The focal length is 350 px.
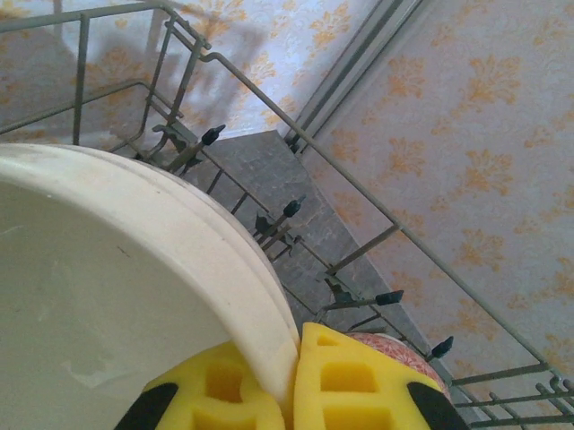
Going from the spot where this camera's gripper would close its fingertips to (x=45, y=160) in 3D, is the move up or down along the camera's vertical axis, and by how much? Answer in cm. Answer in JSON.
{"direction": "up", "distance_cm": 4.4}

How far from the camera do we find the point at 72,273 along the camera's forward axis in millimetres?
110

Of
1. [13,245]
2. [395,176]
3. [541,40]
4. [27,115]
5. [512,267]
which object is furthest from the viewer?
[395,176]

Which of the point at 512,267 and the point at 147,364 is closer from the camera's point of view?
the point at 147,364

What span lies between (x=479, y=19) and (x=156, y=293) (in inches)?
15.39

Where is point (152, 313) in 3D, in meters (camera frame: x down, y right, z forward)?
(0.032, -0.044, 0.110)

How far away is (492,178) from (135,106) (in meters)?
0.365

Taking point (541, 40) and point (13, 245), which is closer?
point (13, 245)

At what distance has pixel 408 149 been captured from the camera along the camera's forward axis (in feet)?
1.420

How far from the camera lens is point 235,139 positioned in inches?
17.49

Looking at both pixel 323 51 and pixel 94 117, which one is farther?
pixel 323 51

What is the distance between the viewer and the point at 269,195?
1.382 ft

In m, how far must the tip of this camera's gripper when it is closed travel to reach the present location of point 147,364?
0.057

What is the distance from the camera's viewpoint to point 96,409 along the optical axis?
0.388 ft

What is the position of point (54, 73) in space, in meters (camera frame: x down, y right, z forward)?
(-0.095, -0.161, 0.237)

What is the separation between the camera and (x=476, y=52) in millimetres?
352

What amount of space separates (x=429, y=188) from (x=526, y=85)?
0.145 metres

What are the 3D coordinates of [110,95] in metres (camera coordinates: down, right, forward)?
(-0.094, -0.144, 0.279)

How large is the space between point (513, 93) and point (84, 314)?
0.396 metres

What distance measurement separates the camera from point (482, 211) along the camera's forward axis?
39.4 cm

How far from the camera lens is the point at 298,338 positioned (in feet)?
0.264

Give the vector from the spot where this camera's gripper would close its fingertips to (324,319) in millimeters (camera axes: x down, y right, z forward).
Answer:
(77, 35, 273)

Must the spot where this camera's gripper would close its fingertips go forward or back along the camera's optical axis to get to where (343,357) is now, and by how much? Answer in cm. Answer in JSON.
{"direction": "back", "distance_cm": 2.1}

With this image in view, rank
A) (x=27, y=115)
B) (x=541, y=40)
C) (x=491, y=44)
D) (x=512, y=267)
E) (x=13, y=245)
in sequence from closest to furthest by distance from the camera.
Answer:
(x=13, y=245) < (x=27, y=115) < (x=541, y=40) < (x=491, y=44) < (x=512, y=267)

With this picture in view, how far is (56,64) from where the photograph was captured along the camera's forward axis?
23.3 centimetres

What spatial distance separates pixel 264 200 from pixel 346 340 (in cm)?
33.8

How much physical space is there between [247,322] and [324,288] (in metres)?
0.336
